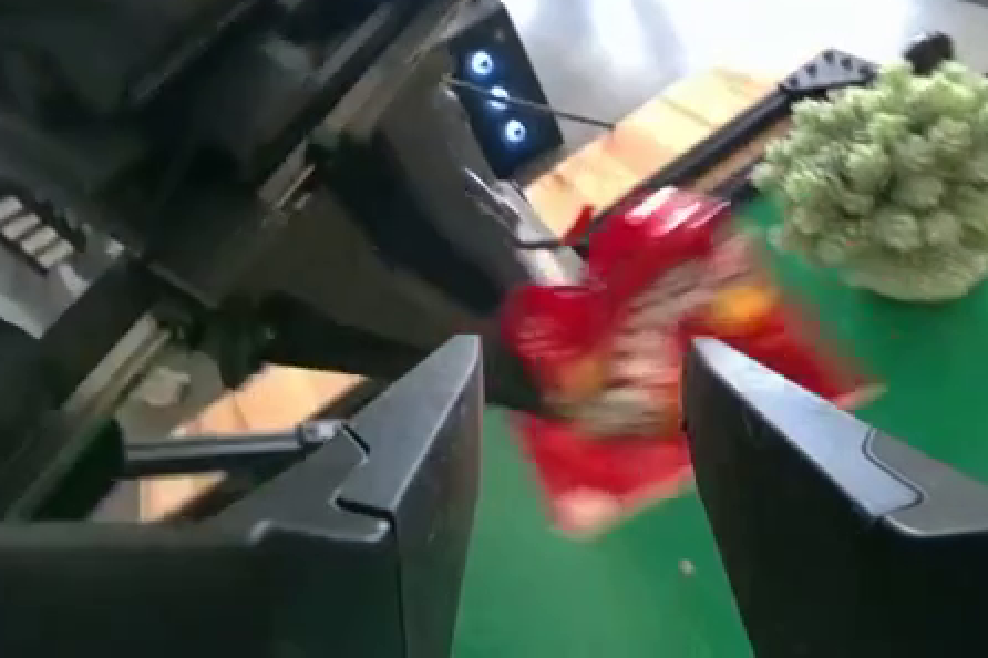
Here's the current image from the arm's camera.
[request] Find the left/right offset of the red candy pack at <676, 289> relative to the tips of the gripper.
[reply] right 17 mm
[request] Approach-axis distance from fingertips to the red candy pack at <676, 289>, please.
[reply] 30 mm
